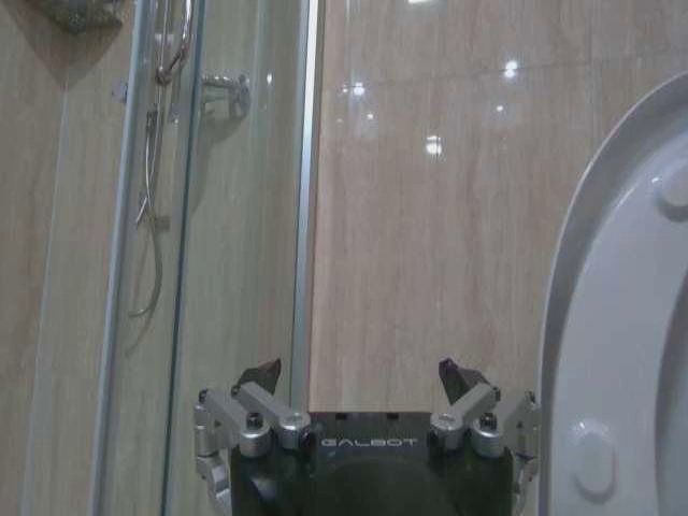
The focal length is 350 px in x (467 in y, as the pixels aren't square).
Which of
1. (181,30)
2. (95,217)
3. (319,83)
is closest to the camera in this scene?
(181,30)

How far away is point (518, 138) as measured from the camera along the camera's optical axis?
73.0 centimetres

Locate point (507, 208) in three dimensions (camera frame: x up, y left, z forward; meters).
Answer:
(0.085, -0.340, 0.726)

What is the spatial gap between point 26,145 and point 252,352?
88.6 cm

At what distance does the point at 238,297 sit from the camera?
1.950 ft

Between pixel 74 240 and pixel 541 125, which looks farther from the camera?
pixel 74 240

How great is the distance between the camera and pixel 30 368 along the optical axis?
1.01 metres

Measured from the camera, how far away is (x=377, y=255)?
0.80 metres

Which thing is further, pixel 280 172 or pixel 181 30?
pixel 280 172

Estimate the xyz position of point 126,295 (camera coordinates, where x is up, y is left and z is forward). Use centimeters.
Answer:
(-2.9, 25.6, 40.4)

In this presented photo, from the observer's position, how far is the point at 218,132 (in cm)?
52.1

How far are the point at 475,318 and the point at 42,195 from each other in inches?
48.14

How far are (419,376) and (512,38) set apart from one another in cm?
57.9

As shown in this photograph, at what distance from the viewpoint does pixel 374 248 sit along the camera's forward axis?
803 mm

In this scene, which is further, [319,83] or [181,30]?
[319,83]

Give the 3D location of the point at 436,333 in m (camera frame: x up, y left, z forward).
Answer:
(-0.114, -0.191, 0.731)

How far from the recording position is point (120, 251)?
0.40 metres

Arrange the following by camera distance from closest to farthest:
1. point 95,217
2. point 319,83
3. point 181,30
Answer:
point 181,30, point 319,83, point 95,217

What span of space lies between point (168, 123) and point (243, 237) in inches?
7.83

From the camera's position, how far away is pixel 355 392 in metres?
0.77

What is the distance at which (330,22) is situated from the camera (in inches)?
35.48

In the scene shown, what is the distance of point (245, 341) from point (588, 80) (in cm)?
77.7

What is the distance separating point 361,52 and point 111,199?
772 millimetres
